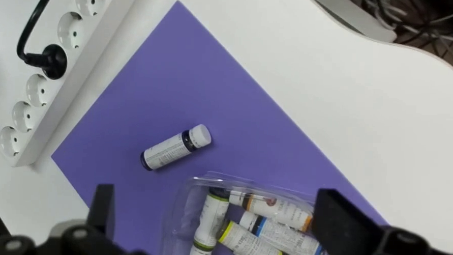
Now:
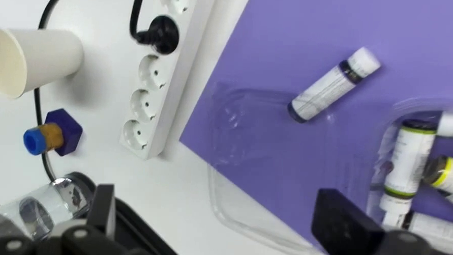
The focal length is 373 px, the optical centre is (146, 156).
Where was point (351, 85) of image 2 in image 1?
[187, 151]
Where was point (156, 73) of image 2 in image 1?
[42, 91]
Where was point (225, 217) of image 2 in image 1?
hidden
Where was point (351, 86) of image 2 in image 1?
[188, 152]
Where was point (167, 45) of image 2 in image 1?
[54, 71]
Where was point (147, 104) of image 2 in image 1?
[28, 116]
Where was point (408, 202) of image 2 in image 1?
[208, 253]
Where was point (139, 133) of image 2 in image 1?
[15, 140]
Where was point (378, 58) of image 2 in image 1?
[210, 136]
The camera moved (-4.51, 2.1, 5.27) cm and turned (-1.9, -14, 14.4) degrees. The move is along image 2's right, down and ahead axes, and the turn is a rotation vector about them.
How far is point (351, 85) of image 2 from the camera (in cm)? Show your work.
Same point in image 1: (187, 151)
Lens distortion: small
Without the rotation = (187, 151) rotated by (1.9, 14, -14.4) degrees = (279, 115)
Shift in x = 279 − 351 = -72 px
Pixels from centre = 279 − 146 = 133 px
Depth = (focal length × move right − pixels from centre × move ahead) ÷ shift = (373 × (-4.51) − 133 × 5.27) ÷ (-72) = (-1682.23 − 700.91) ÷ (-72) = -2383.14 ÷ (-72) = 33.1 cm
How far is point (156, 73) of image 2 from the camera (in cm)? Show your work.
Same point in image 1: (42, 91)
Lens distortion: small
Without the rotation = (42, 91) rotated by (1.9, 14, -14.4) degrees = (121, 97)
Shift in x = 121 − 156 = -35 px
Pixels from centre = 121 − 146 = -25 px
Depth = (focal length × move right − pixels from centre × move ahead) ÷ shift = (373 × (-4.51) − (-25) × 5.27) ÷ (-35) = (-1682.23 − (-131.75)) ÷ (-35) = -1550.48 ÷ (-35) = 44.3 cm
